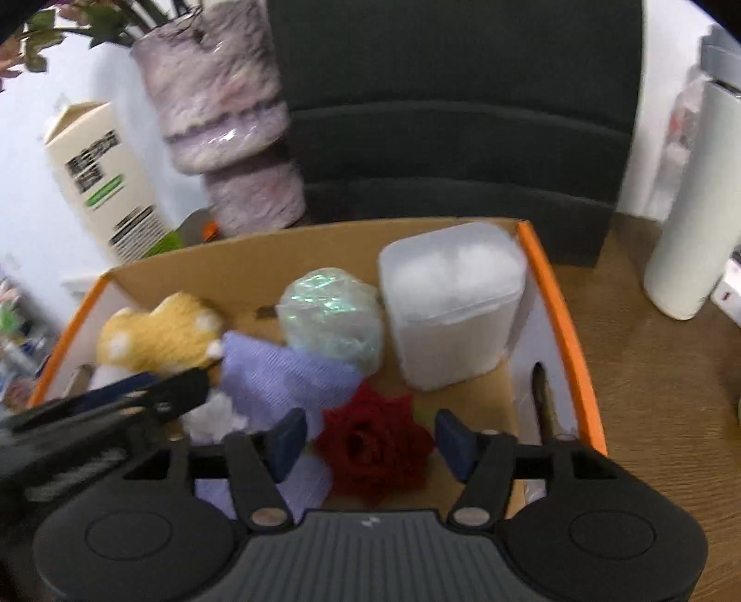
Right or left: which way would the yellow plush toy need to move to be horizontally centred in the frame?
Answer: Right
Judging by depth from the camera, is the yellow plush toy farther or closer than the open cardboard box seen at (563,320)?
Answer: Farther
I'm trying to figure out the layout here. Is the open cardboard box seen at (563,320) on the left or the right of the yellow plush toy in the photo?
Answer: Right
Horizontal direction for moving the open cardboard box seen at (563,320) to the crinkly iridescent ball? (left/right)
Answer: Left
In the image, is the red rose down or up with respect to the frosted plastic case seen at (452,306)?
Answer: Down
Which way must the red rose move to reach the yellow plush toy, left or right?
Answer: Left
Reply with right or left: which side of the frosted plastic case seen at (452,306) is the crinkly iridescent ball on in the image?
Answer: Left
